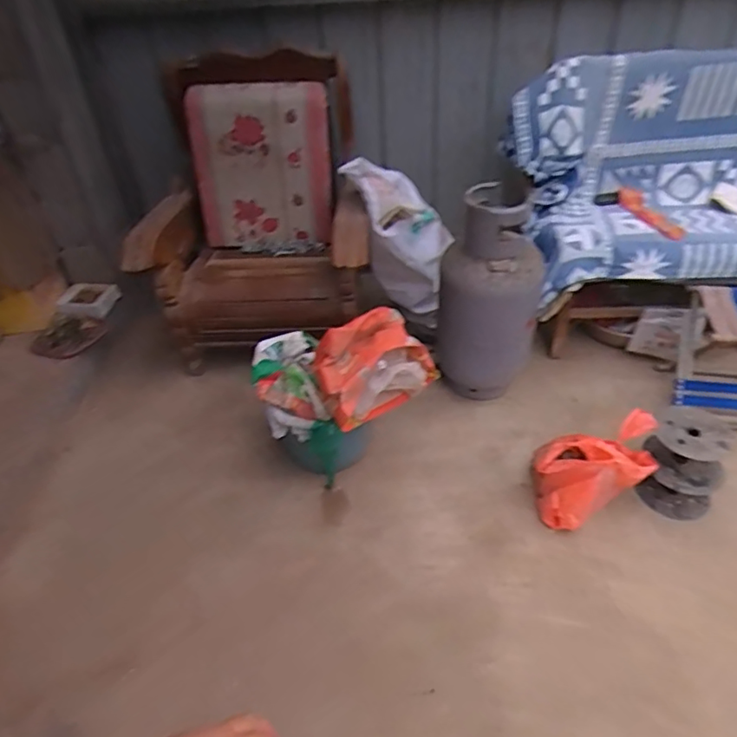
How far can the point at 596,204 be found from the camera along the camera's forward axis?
197.5 centimetres

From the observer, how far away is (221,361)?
192.5 cm

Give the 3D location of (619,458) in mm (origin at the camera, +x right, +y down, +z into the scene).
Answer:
(650, 232, 1431)

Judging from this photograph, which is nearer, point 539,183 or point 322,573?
point 322,573

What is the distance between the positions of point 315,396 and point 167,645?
0.700 meters

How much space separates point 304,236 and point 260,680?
1490 mm

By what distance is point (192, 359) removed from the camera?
1.933 metres

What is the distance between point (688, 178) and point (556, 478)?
1257mm

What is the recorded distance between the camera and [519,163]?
6.237ft

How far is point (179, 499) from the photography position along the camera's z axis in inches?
64.30

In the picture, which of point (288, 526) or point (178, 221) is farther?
point (178, 221)

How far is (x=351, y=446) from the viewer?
1732 millimetres

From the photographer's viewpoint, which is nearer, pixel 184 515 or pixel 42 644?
pixel 42 644

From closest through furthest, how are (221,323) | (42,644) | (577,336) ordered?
(42,644), (221,323), (577,336)

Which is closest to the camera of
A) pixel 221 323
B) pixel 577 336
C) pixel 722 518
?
pixel 722 518

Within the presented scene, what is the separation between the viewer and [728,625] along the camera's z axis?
4.303 feet

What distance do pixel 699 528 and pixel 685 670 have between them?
0.410 meters

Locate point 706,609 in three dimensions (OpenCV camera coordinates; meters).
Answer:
(0.823, 0.586, 1.346)

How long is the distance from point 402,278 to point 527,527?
0.925m

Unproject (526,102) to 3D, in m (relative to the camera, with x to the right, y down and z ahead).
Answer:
(0.540, -0.907, 1.885)

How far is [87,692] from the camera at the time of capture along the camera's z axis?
50.42 inches

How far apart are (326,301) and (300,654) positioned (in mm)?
1017

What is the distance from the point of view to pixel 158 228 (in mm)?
1742
